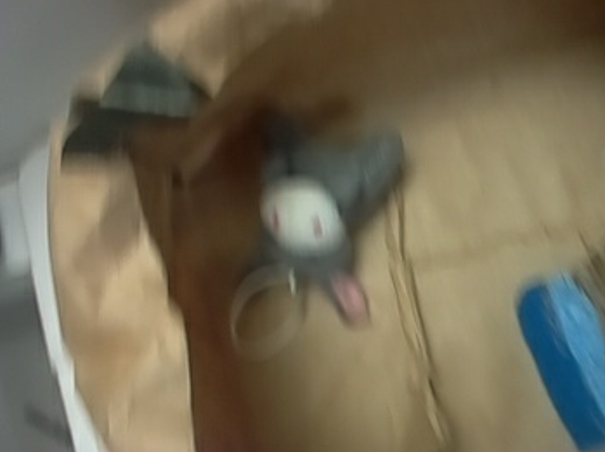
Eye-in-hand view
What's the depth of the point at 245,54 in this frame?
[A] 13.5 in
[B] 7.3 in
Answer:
[B] 7.3 in
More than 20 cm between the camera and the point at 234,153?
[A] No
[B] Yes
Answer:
[B] Yes
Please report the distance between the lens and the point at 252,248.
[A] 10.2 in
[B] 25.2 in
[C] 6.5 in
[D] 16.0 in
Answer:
[A] 10.2 in
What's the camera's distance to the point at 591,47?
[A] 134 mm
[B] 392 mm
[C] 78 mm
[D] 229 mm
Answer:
[D] 229 mm
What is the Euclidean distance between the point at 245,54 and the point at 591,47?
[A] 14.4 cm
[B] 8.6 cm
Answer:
[A] 14.4 cm
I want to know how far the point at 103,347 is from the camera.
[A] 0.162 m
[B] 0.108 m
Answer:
[A] 0.162 m
